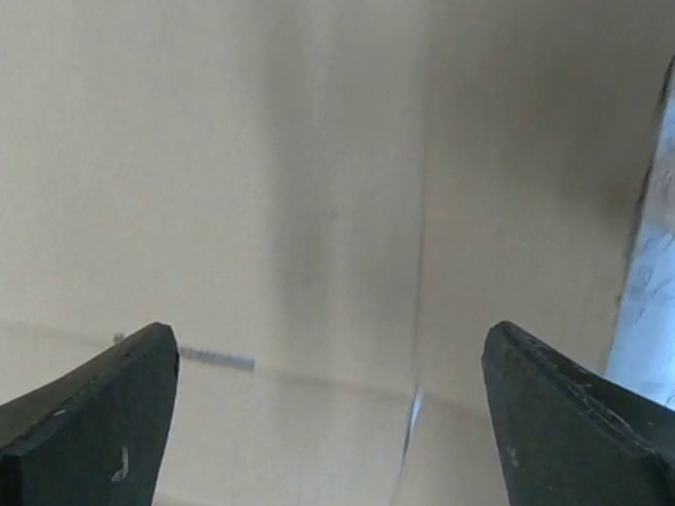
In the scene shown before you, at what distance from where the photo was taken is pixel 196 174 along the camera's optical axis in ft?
0.741

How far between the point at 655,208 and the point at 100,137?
18.5cm

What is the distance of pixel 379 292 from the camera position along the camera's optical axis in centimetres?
23.2

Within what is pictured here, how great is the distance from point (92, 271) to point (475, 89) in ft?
0.507

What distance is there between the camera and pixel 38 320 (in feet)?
0.906

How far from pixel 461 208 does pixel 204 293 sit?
0.096 meters

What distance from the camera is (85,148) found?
0.764ft

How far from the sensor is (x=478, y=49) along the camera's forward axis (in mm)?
204

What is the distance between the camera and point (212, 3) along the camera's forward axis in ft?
0.653

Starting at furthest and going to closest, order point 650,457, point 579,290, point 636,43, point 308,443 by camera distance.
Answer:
point 308,443 > point 579,290 > point 636,43 > point 650,457

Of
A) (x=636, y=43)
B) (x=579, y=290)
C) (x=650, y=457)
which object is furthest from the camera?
(x=579, y=290)

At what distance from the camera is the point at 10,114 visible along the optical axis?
0.235 m

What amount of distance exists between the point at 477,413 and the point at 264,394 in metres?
0.079

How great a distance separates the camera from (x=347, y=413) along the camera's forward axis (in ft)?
0.816

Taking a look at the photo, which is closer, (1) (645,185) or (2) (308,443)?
(1) (645,185)

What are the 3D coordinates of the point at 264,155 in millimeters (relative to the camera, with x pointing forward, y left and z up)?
(220, 24, 31)

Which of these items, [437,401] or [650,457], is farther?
[437,401]

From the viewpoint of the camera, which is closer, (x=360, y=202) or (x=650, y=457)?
(x=650, y=457)

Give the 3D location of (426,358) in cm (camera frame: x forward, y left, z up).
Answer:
(23.5, -3.0, -3.6)

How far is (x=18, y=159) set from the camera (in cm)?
24.3

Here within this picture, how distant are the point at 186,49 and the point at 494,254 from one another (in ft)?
0.385

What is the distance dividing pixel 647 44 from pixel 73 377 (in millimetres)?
180

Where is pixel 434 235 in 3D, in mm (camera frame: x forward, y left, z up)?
(226, -32, 6)
